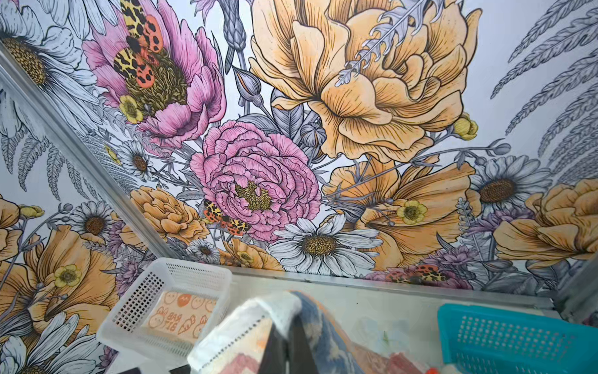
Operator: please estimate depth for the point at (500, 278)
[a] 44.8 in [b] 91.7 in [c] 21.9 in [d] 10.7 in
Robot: [c] 21.9 in
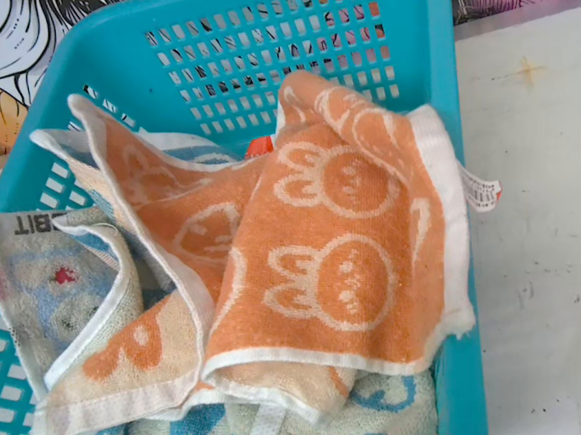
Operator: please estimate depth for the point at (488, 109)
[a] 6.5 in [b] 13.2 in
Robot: [b] 13.2 in
